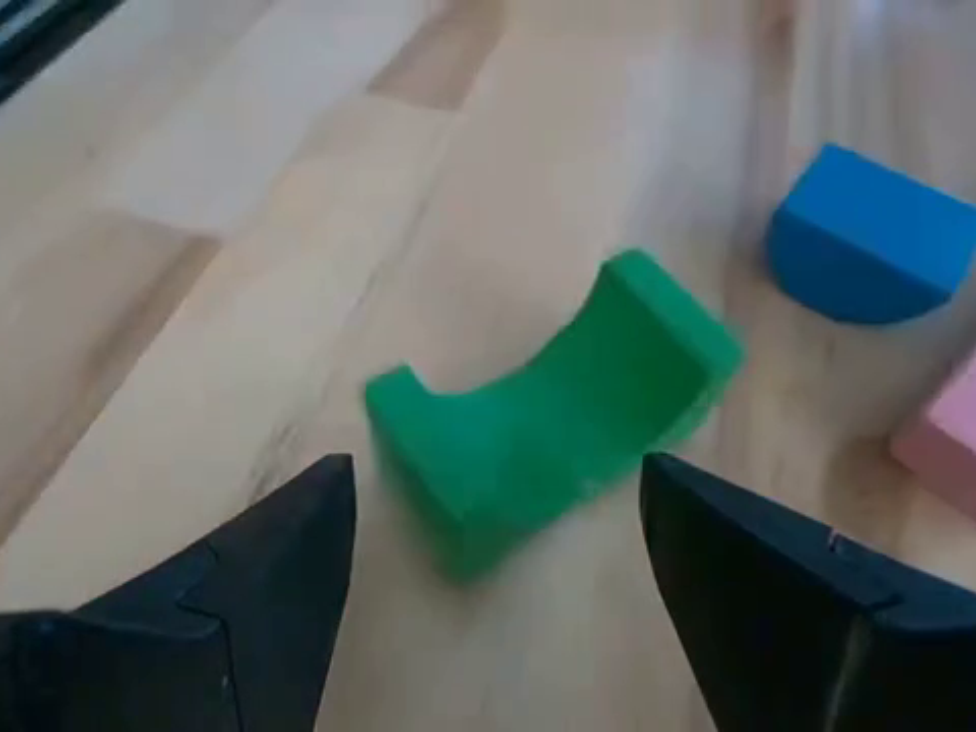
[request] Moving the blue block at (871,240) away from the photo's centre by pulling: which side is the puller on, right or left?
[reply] Right.
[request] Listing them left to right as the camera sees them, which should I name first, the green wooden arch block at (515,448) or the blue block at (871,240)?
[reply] The green wooden arch block.
